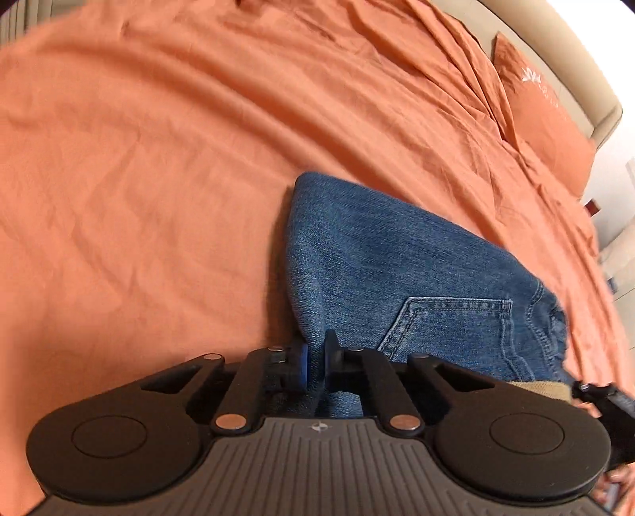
The surface at (218, 184) and the pillow at (544, 115): which of them is farther from the lens? Answer in JSON. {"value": "pillow at (544, 115)"}
In this photo, does the bed sheet at (158, 158) lie less than 24 centimeters from the point the shot was taken from? Answer in JSON. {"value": true}
Please compute the straight-line distance between the folded pants at (397, 270) and the surface at (218, 184). Give it in centimeters. Answer in JSON. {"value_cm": 12.9}
If you stretched a string from the pillow at (544, 115) straight to the surface at (331, 27), how long would it be in centimeters? Answer in JSON. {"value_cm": 76.2}
